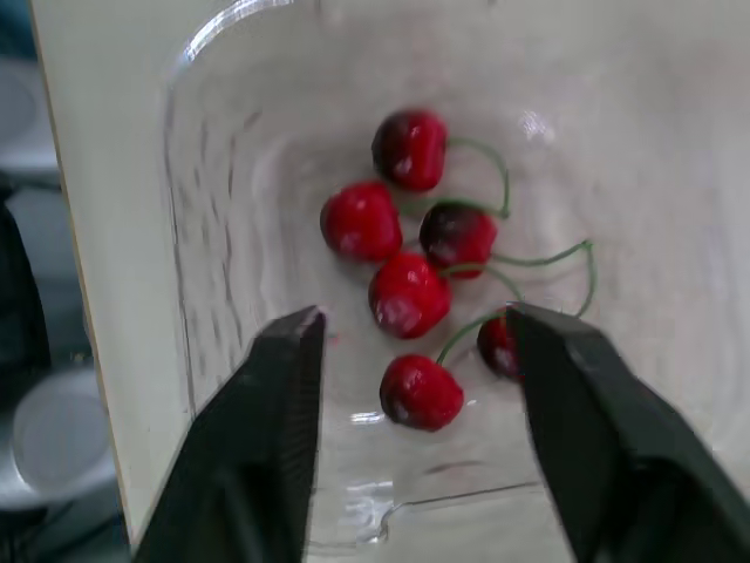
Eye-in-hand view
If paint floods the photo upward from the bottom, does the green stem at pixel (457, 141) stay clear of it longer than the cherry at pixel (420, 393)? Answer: yes
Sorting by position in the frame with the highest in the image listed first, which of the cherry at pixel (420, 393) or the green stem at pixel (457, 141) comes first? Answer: the green stem
